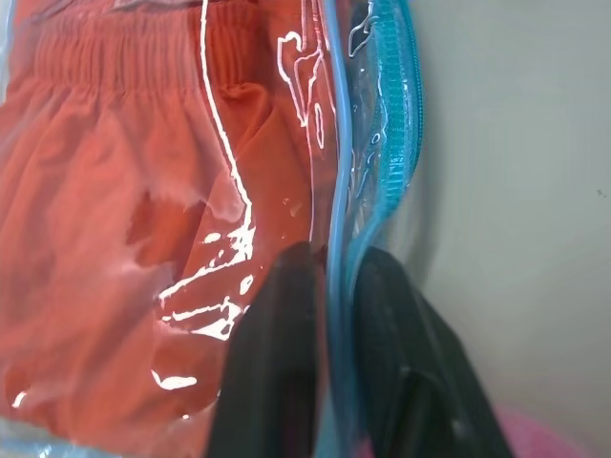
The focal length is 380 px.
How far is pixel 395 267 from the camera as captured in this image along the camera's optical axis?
0.08 metres

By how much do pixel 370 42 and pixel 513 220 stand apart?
0.246ft

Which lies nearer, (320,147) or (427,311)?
(427,311)

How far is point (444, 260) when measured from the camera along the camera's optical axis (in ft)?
0.43

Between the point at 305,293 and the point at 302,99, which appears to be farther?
the point at 302,99

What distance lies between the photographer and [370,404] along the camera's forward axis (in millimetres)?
68

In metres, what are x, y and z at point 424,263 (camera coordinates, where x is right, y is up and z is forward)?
(0.042, -0.012, 0.132)

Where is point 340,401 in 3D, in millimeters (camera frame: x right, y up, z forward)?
(7, -34, 75)

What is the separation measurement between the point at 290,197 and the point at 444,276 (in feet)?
0.20

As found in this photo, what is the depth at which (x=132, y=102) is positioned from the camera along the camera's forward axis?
137 mm

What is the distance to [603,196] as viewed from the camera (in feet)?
0.39

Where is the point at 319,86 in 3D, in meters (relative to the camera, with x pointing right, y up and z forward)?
(0.004, 0.043, 0.113)

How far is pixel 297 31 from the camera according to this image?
118 millimetres

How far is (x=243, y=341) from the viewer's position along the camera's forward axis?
64 millimetres

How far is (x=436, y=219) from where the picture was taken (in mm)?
134

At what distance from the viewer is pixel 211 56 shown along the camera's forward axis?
0.13 metres

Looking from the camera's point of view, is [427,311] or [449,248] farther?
[449,248]

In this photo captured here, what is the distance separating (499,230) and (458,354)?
0.08 meters

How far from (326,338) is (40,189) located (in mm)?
131

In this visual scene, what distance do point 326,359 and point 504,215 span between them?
9.3 cm

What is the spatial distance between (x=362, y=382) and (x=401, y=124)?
0.215 ft
